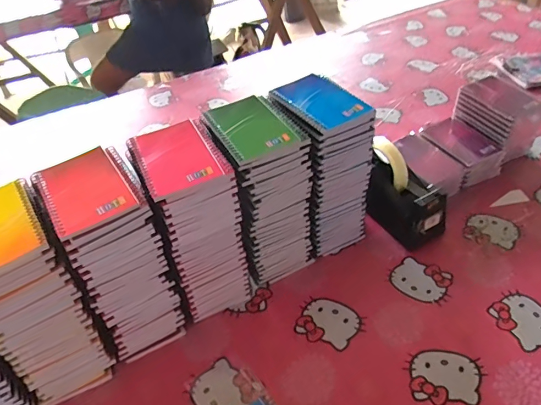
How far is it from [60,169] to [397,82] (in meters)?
0.84

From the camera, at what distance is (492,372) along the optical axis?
51.4cm

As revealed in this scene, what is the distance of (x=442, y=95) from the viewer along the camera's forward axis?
989 millimetres

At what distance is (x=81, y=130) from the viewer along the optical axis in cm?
105.6

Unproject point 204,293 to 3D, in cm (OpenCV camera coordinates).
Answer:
(-8.8, 12.3, 57.8)

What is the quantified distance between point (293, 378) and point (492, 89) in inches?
24.55

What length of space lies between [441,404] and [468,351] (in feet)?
0.27

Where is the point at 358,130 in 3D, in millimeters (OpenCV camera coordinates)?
(116, -94, 555)

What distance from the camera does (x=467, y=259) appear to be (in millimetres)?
642

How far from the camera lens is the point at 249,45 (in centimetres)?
249.2

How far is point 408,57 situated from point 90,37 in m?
1.88

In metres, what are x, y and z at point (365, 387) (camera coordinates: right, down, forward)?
(0.118, 0.228, 0.519)

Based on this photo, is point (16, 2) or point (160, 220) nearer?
point (160, 220)

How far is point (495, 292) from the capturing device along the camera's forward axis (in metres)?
0.59

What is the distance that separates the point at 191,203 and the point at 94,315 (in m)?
0.18

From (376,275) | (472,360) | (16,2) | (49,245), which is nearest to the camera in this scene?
(49,245)

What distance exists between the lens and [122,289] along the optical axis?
0.51 m

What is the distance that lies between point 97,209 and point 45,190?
3.12 inches

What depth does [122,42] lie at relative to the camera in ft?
5.82

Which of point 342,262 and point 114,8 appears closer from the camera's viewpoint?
point 342,262

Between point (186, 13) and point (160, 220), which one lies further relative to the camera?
point (186, 13)

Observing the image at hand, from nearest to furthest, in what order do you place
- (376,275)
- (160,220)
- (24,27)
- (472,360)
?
(160,220) < (472,360) < (376,275) < (24,27)

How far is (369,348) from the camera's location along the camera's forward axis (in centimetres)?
55.4
